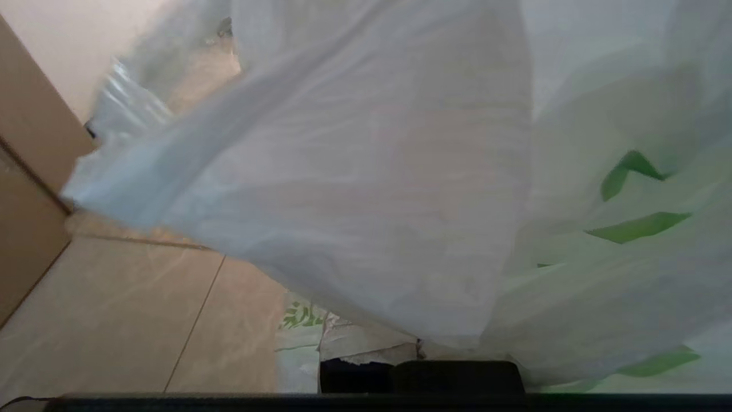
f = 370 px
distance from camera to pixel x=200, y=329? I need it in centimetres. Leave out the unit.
75.9
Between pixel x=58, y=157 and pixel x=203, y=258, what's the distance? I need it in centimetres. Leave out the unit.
44.6
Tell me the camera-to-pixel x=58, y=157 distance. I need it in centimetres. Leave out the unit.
90.3
